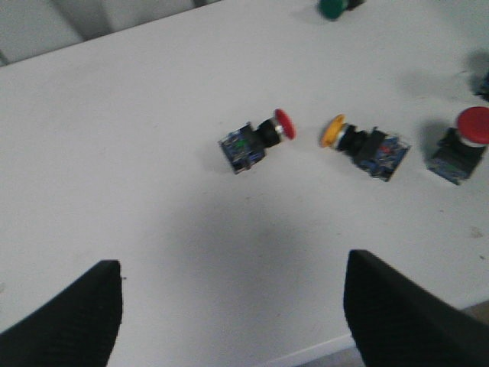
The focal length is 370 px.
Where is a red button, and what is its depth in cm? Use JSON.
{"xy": [472, 121], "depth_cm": 31.1}
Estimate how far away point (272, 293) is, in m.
0.339
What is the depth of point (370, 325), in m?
0.092
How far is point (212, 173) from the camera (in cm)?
40.5
